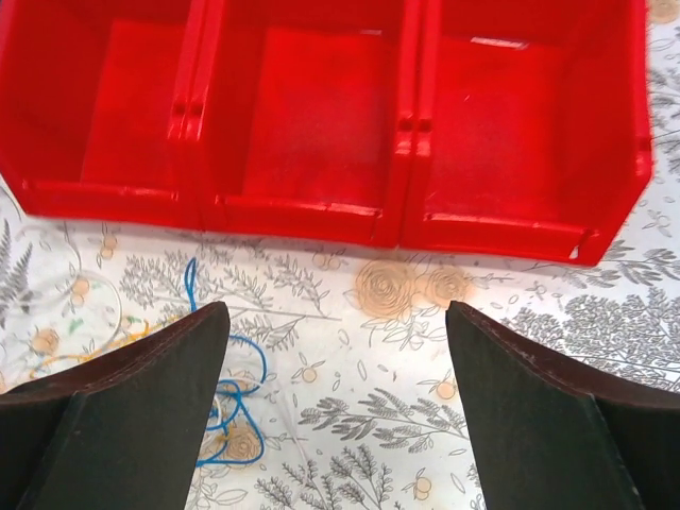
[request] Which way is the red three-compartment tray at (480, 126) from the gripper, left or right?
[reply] That's right.
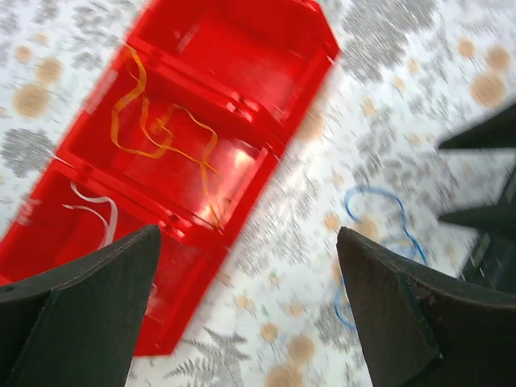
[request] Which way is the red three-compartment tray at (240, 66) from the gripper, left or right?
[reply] That's left.
